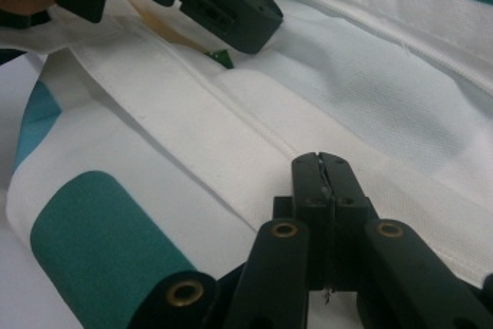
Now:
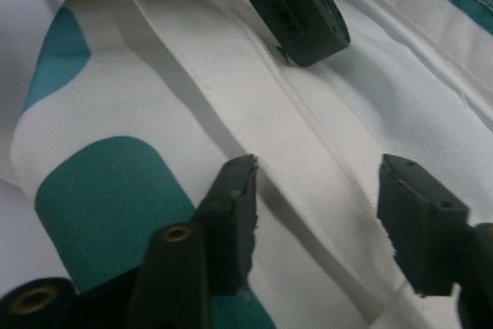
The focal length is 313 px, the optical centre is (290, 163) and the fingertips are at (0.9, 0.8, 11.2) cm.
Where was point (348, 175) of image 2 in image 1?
[288, 156]
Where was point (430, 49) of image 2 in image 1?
[363, 13]
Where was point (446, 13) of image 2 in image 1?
out of view
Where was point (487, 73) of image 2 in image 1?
[419, 16]
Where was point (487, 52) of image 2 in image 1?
out of view
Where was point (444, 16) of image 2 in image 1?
out of view
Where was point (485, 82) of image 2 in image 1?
[419, 26]
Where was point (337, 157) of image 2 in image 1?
[274, 142]
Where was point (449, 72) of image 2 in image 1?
[385, 28]
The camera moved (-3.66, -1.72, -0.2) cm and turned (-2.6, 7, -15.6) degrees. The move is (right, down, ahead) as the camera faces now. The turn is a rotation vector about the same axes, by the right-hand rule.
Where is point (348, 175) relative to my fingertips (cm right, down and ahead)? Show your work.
Same point in image 1: (288, 156)
Lens distortion: small
Corrected for the turn = (288, 156) rotated by (2.6, -7, 15.6) degrees = (254, 136)
Shift in x = 254 − 348 = -94 px
Pixels from centre = 254 − 290 = -36 px
Depth = (focal length × move right − pixels from centre × move ahead) / shift = (313 × (-3.66) − (-36) × (-0.2)) / (-94) = (-1145.58 − 7.2) / (-94) = -1152.78 / (-94) = 12.3 cm
Right of the camera = (x − centre x) × depth / focal length = (348 − 290) × 12.3 / 313 = 2.3 cm
Down from the camera = (y − centre y) × depth / focal length = (175 − 163) × 12.3 / 313 = 0.5 cm
From the fingertips = (right, down, depth) − fingertips = (2.3, 0.5, 12.3) − (0.9, 0.8, 11.2) = (1.4, -0.3, 1.1) cm
If I closed now, would that point be between the fingertips? maybe
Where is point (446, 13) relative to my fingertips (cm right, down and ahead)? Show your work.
Same point in image 1: out of view, so can't triangulate
Depth by eye ≈ 14.7 cm
Right of the camera = (x − centre x) × depth / focal length = (446 − 290) × 14.7 / 313 = 7.3 cm
Down from the camera = (y − centre y) × depth / focal length = (13 − 163) × 14.7 / 313 = -7.0 cm
From the fingertips = (right, down, depth) − fingertips = (7.3, -7.0, 14.7) − (0.9, 0.8, 11.2) = (6.4, -7.8, 3.5) cm
If I closed now, would that point be between the fingertips? no
